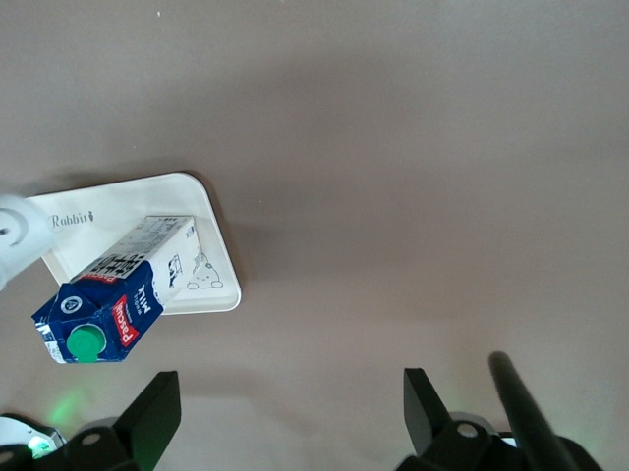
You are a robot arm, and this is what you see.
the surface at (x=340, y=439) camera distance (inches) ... 27.5
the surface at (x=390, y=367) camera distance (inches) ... 23.2
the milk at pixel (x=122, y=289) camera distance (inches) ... 14.9
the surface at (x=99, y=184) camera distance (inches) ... 20.2
